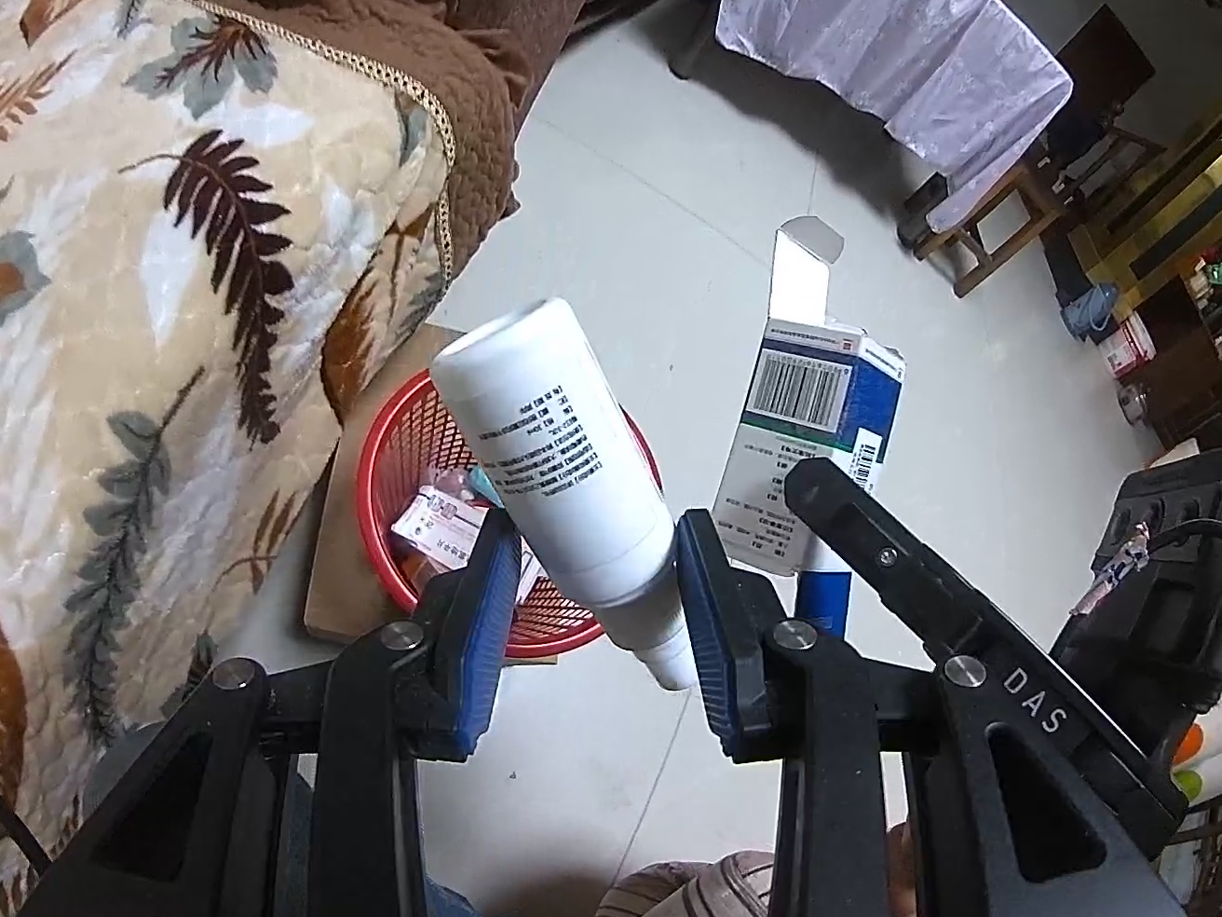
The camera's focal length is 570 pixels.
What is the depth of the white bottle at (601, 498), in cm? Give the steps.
Real size ≈ 2.7 cm
Edges: (525, 538), (652, 473)
Apparent size = √((652 − 525)² + (538 − 473)²) = 143 px
Depth = focal length × real size ÷ apparent size = 570 × 2.7 ÷ 143 = 10.8 cm
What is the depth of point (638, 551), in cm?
10.7
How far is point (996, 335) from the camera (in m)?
1.603
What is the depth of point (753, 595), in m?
0.090
